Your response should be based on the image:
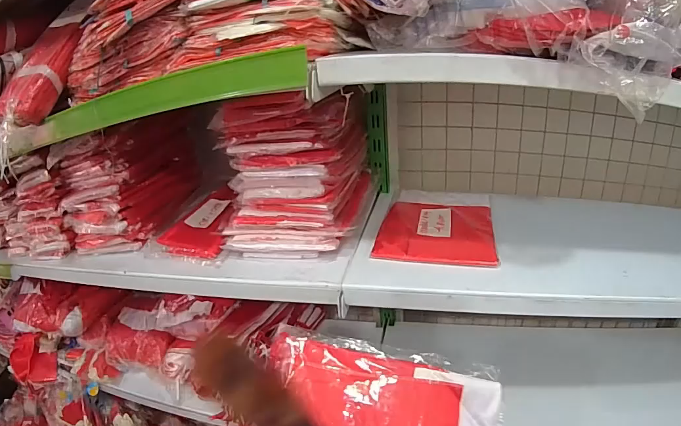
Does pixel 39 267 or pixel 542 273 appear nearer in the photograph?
pixel 542 273

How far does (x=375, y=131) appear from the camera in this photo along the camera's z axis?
0.791 m

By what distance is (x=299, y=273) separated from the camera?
603 mm

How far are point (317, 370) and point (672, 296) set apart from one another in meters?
0.512

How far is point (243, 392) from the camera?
1.200ft

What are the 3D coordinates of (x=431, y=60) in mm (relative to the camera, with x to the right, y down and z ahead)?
(88, -159, 387)

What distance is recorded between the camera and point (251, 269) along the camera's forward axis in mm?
624

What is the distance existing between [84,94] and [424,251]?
62.7 cm

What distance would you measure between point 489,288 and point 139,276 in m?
0.581

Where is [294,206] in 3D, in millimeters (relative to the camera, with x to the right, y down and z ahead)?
(-70, -10, 614)

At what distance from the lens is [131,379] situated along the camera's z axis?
893mm

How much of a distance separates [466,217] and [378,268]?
0.209 meters

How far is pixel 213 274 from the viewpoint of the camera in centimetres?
62.9

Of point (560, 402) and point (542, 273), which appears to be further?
point (560, 402)

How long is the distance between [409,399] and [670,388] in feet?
2.382

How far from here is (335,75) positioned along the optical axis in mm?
416

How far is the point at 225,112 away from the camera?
22.56 inches

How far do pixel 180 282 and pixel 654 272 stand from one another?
773 millimetres

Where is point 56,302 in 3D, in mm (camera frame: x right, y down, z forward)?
(-875, 230, 981)

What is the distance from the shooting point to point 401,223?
671 mm
